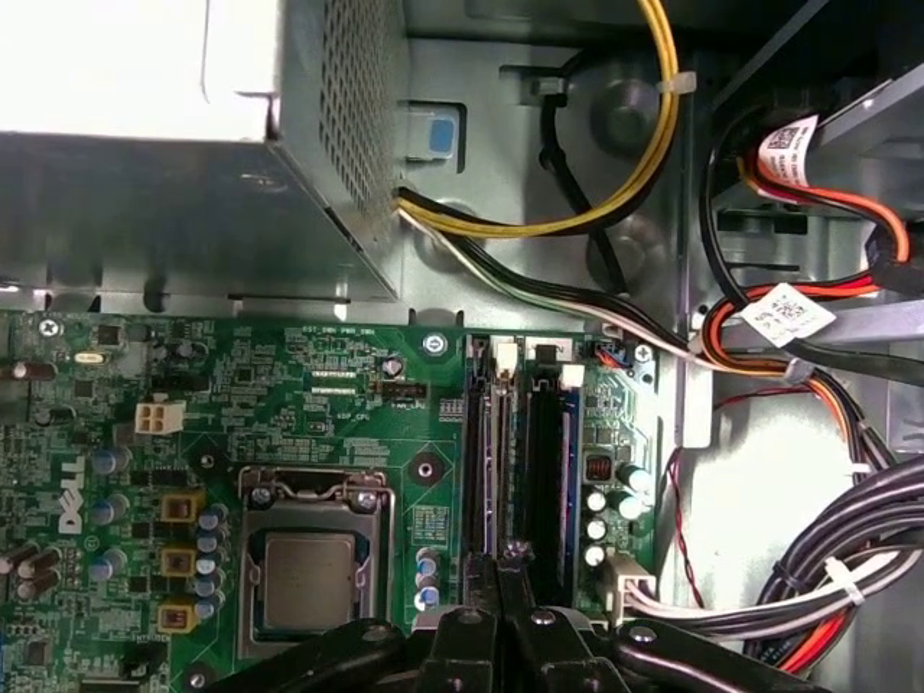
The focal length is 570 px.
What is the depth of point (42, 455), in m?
0.196
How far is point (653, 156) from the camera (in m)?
0.149
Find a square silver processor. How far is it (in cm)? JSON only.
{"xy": [309, 571], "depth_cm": 19.1}
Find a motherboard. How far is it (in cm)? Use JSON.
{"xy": [225, 490], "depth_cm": 19.7}
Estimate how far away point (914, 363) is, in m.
0.137
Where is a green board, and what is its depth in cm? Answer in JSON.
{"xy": [280, 393], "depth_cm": 19.8}
